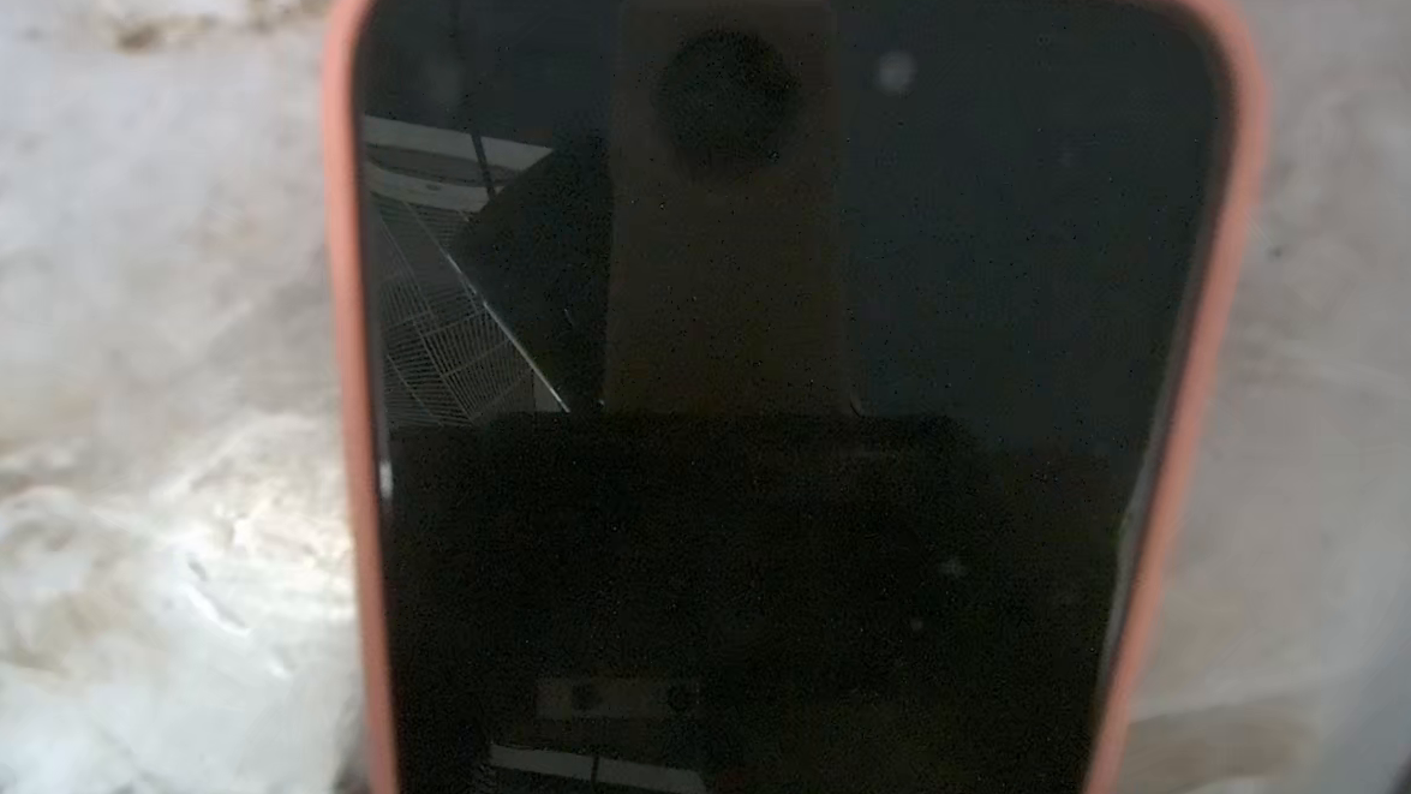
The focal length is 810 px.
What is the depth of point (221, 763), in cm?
9.2
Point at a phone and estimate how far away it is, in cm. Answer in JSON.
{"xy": [788, 204], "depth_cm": 6.6}
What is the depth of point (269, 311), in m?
0.08
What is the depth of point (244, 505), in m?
0.08
